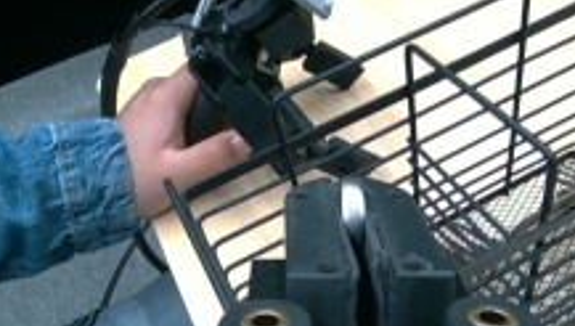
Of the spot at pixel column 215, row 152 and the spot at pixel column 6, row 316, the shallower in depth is the spot at pixel column 215, row 152.
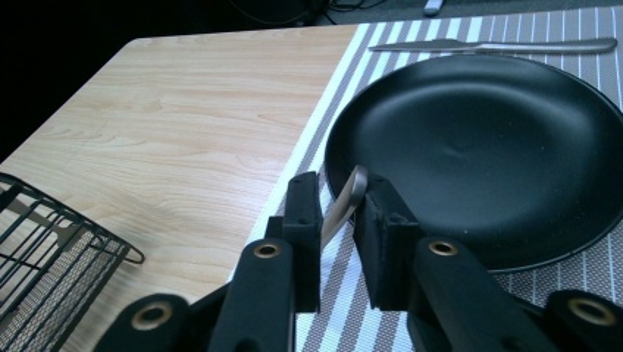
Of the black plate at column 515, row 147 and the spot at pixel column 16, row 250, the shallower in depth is the black plate at column 515, row 147.
